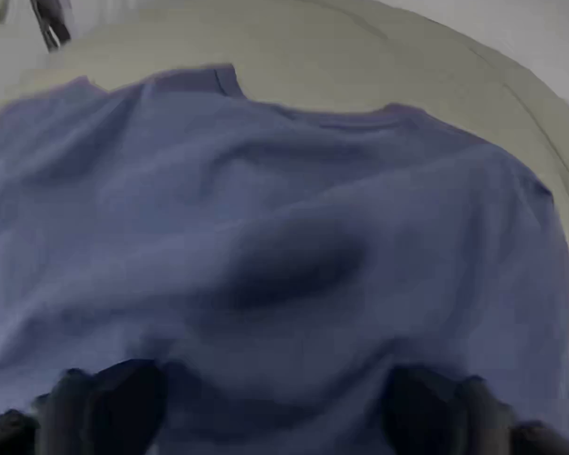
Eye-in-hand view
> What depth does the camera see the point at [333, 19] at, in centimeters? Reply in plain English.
Looking through the camera, the point at [333, 19] is about 26.0 cm away.
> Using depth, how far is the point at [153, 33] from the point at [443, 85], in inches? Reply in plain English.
The 3D distance between the point at [153, 33] and the point at [443, 85] comes to 12.4 in.
